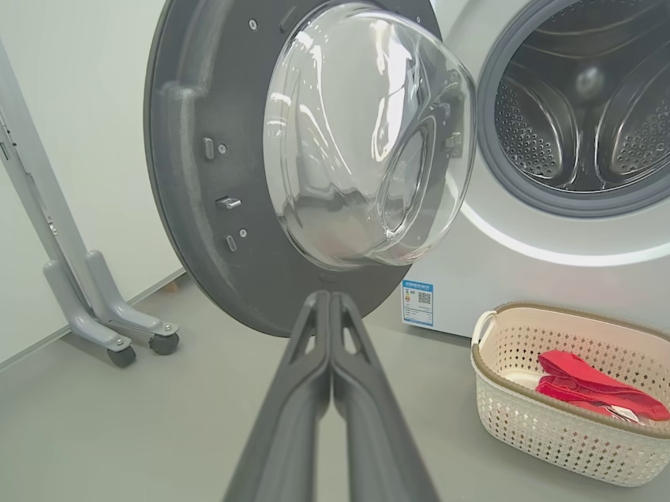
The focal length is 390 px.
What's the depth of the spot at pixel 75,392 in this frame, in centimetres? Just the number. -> 61.5
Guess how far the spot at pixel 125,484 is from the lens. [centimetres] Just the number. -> 50.2
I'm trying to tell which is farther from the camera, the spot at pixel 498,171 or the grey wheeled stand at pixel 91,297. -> grey wheeled stand at pixel 91,297
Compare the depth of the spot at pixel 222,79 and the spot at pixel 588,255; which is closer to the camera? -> spot at pixel 222,79
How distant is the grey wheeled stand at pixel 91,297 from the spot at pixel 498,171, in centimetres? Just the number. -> 85.5
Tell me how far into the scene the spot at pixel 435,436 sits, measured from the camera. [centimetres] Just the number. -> 59.0
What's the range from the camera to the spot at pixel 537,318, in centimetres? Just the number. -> 70.4
